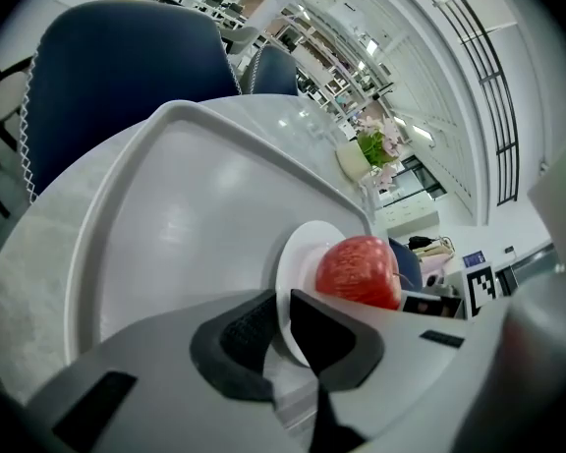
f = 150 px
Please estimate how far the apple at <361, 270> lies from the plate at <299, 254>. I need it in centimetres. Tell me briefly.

Estimated: 5.5 cm.

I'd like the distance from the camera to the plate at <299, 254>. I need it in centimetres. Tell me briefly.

Roughly 13.6 cm.

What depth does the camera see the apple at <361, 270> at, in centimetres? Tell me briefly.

About 11.0 cm from the camera.

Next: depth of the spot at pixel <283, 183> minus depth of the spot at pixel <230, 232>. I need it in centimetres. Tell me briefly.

It's 6.3 cm farther away.

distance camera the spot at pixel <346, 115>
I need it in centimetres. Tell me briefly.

Somewhere near 182.4 cm.

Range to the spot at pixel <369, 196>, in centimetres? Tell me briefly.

Somewhere near 58.1 cm.

